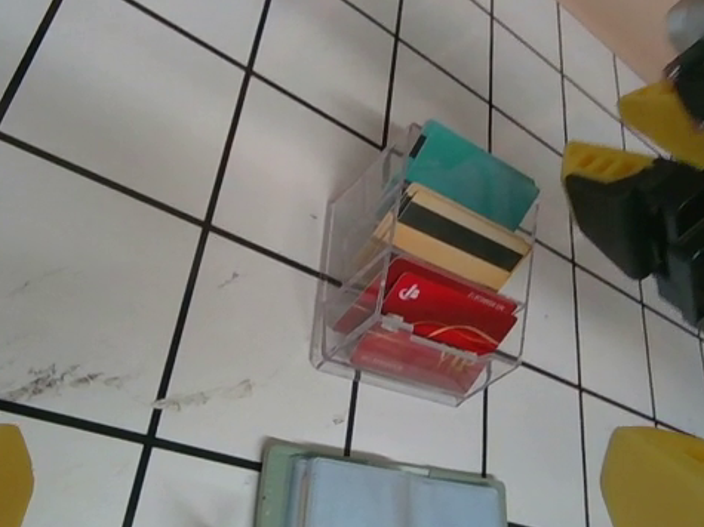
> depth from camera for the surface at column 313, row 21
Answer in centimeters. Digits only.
36.3
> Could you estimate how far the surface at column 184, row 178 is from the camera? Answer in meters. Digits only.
0.275
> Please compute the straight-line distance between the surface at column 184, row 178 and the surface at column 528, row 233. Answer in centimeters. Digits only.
26.8
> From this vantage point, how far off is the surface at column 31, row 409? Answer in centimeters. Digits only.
20.8
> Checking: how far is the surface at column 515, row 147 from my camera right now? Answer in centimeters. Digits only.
47.1
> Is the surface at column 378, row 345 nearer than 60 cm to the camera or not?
Yes.
